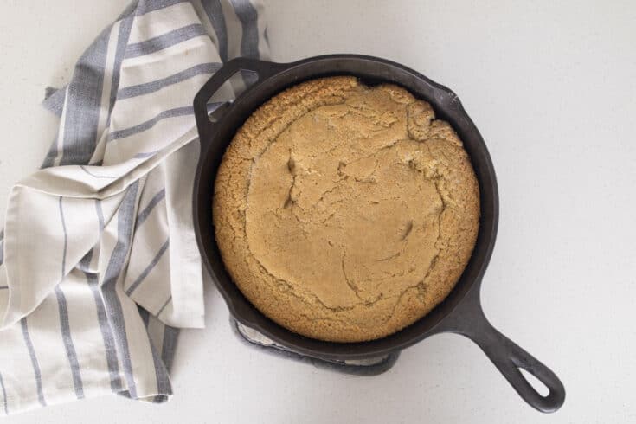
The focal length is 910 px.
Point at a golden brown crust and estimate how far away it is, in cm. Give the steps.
Location: (345, 208)
Opposite edges: (215, 183), (475, 237)
Span in pixels = √((475 − 215)² + (237 − 183)²) = 266 px
True span ≈ 25.0 cm
Depth = focal length × true span ÷ span in pixels = 910 × 25.0 ÷ 266 = 85.5 cm
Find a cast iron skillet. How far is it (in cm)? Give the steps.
Location: (468, 283)
Opposite edges: (216, 73), (559, 405)
Span in pixels = √((559 − 216)² + (405 − 73)²) = 477 px
True span ≈ 44.5 cm
Depth = focal length × true span ÷ span in pixels = 910 × 44.5 ÷ 477 = 84.9 cm
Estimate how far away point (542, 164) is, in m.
0.985
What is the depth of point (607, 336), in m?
0.976
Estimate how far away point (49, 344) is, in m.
0.926
